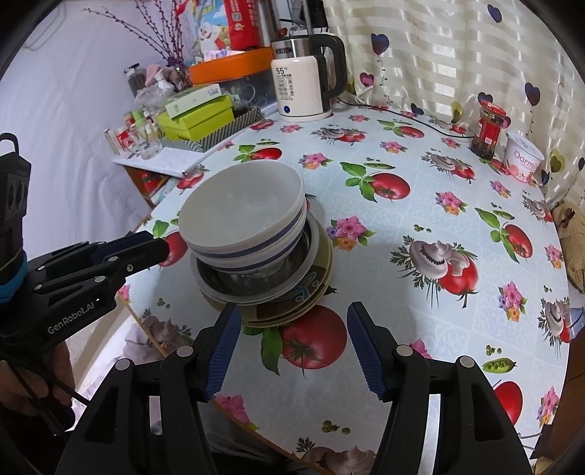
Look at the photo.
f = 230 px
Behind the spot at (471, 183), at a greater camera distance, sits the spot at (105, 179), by 46.5 centimeters.
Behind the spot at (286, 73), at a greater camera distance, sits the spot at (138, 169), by 42.9 centimeters.
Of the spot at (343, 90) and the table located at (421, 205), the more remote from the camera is the spot at (343, 90).
